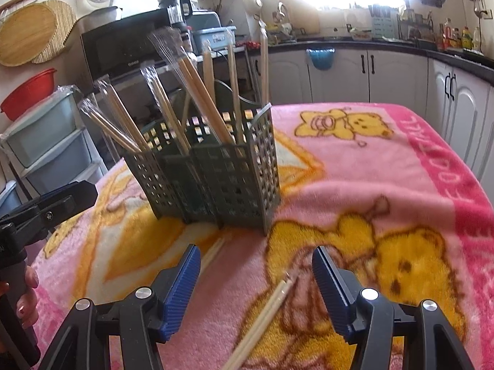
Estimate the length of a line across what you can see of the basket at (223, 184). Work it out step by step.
Real size: about 14.2 cm
Edge pixels: (194, 106), (208, 221)
Apparent size = sqrt((208 - 194)^2 + (221 - 106)^2) = 116 px
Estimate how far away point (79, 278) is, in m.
0.23
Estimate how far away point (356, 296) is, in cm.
7.5
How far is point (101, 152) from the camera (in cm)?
83.3
